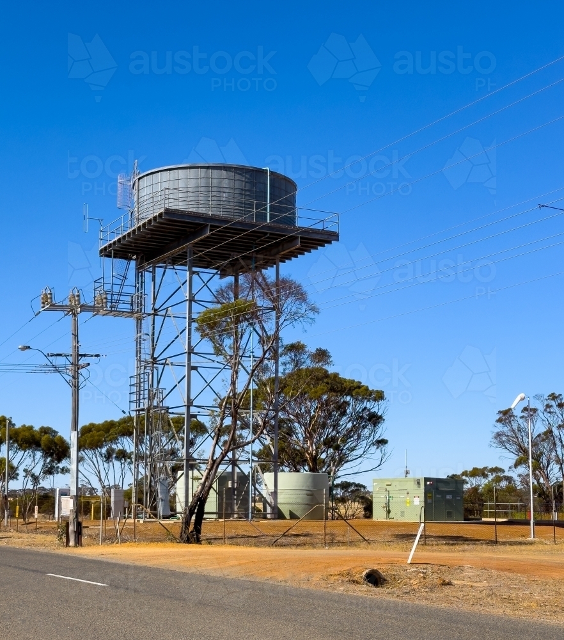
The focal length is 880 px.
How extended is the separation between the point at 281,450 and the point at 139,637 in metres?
58.6

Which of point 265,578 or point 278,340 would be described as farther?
point 278,340

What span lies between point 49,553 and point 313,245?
81.4ft

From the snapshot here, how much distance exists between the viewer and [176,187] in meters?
46.2

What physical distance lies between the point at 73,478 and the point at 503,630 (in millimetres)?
25136

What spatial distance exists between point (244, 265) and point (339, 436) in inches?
988

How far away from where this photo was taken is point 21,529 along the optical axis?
4994cm

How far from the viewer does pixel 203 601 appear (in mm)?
13992

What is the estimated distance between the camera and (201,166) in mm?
46125

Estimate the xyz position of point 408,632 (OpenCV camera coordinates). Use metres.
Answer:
(1.63, 4.01, 11.38)

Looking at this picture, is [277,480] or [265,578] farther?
[277,480]

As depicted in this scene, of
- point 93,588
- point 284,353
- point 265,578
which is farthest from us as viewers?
point 284,353

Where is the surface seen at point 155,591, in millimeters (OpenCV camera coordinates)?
(-2218, 4732, 15445)

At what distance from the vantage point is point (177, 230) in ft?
150

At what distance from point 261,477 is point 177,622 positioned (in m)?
38.8

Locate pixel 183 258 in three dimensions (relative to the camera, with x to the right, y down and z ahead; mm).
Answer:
(-5382, -3349, 48469)

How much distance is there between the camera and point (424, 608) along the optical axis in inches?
562

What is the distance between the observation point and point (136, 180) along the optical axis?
48594mm

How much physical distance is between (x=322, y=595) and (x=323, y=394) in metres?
52.8

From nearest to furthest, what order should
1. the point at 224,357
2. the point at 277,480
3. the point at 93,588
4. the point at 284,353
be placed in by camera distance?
the point at 93,588, the point at 224,357, the point at 277,480, the point at 284,353

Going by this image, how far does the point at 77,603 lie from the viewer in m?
13.5

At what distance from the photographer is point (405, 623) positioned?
12.2m

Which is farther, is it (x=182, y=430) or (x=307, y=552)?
(x=182, y=430)
